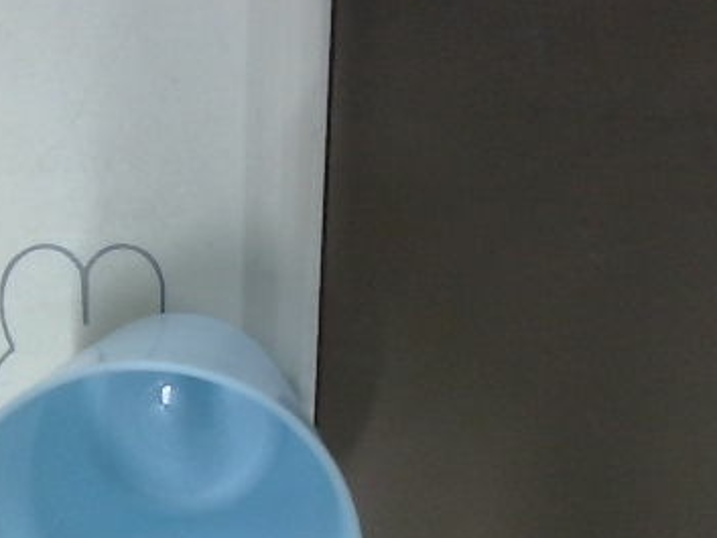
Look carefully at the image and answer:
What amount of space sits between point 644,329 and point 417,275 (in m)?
0.063

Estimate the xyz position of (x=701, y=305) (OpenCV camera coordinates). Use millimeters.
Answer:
(89, 10, 255)

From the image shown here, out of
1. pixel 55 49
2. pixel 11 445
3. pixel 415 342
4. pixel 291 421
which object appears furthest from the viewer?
pixel 415 342

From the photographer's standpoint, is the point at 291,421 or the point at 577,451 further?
the point at 577,451

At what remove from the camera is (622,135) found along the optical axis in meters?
0.244

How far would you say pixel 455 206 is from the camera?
243 millimetres

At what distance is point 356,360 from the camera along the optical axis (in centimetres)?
24.7

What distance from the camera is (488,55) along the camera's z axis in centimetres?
23.7

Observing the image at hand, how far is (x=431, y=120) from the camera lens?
0.781 feet

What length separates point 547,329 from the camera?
25.1 centimetres

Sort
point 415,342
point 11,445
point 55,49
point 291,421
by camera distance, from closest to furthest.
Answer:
1. point 291,421
2. point 11,445
3. point 55,49
4. point 415,342

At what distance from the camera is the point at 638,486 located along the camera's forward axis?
26.2cm

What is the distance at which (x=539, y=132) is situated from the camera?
0.242 m

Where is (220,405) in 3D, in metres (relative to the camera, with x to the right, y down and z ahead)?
(-0.036, 0.035, 0.240)

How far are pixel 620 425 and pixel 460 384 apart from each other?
46 mm

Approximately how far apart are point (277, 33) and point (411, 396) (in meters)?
0.098

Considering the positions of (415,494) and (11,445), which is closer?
(11,445)

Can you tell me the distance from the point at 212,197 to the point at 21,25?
6.0 cm

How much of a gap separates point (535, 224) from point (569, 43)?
44 mm

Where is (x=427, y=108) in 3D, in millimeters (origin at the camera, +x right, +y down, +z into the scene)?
(17, -39, 237)

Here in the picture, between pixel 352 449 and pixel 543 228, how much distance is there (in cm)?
7.6

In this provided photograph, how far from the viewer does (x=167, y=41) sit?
0.226 m

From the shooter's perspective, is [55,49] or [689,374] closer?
[55,49]
